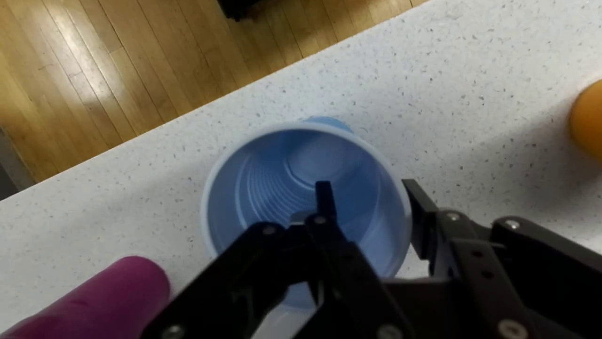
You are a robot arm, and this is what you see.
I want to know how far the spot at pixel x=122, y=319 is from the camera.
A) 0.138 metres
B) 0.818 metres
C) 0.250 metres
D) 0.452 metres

C

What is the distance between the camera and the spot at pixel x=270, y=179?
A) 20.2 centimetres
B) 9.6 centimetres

A

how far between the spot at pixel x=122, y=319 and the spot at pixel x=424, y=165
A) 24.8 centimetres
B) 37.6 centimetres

A

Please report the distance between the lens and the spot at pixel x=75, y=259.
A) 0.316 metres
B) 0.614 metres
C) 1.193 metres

A

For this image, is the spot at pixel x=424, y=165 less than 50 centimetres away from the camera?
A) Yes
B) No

A

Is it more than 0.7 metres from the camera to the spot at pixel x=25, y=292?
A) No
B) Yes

A

